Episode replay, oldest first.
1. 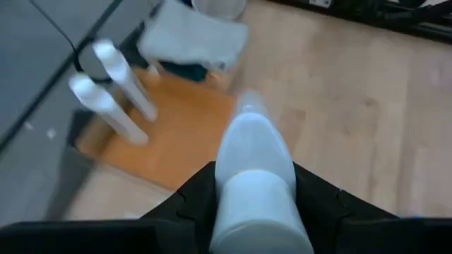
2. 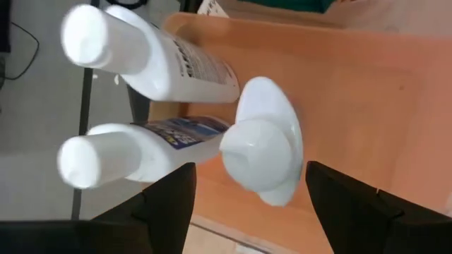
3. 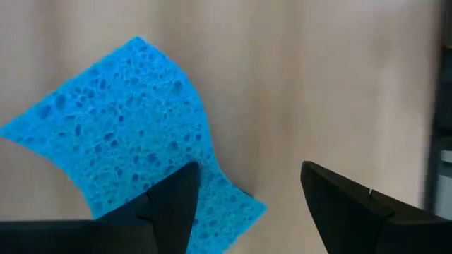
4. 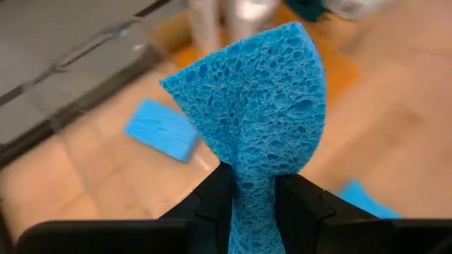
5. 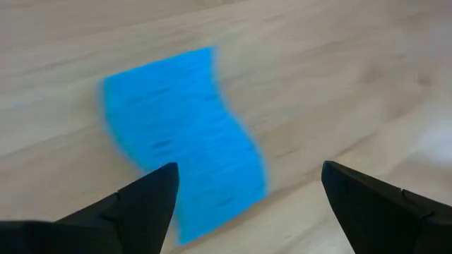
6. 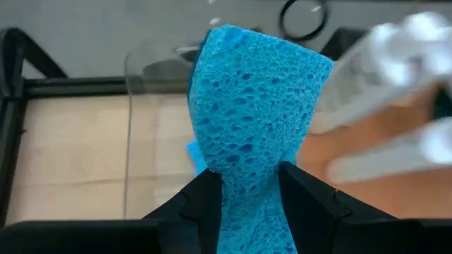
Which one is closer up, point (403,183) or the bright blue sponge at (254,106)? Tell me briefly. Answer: Should be the bright blue sponge at (254,106).
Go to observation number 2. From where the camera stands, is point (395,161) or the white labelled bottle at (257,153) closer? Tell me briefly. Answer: Closer: the white labelled bottle at (257,153)
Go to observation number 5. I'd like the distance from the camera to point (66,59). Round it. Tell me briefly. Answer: Point (66,59) sits about 5 inches away.
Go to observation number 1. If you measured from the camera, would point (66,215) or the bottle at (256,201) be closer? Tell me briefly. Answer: The bottle at (256,201) is the nearer one.
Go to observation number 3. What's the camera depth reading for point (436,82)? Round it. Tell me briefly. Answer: Looks like 6 inches.
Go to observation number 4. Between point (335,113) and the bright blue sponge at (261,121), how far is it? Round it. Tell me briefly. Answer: roughly 12 inches
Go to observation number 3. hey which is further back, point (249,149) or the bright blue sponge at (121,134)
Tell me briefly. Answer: Farther: point (249,149)
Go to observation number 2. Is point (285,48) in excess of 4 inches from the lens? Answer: Yes
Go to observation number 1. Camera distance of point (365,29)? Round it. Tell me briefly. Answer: I'd say 22 inches.
